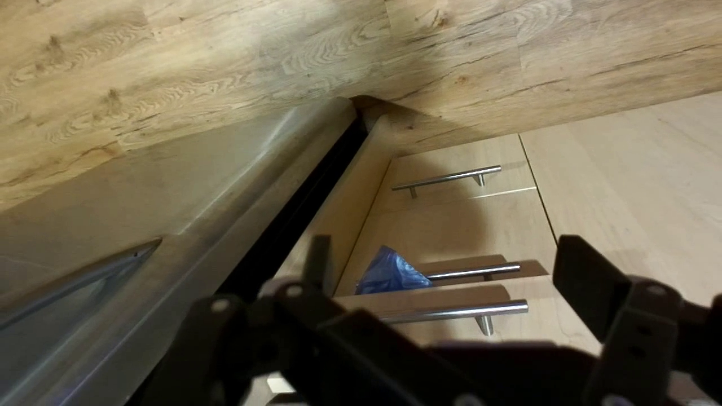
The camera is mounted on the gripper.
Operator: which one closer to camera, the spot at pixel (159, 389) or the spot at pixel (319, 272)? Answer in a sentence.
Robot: The spot at pixel (159, 389) is nearer the lens.
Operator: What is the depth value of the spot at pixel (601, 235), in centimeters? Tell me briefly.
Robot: Somewhere near 53.8 cm.
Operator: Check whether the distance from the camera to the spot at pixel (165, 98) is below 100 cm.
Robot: no
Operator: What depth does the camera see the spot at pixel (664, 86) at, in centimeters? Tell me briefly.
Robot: Close to 93.1 cm.
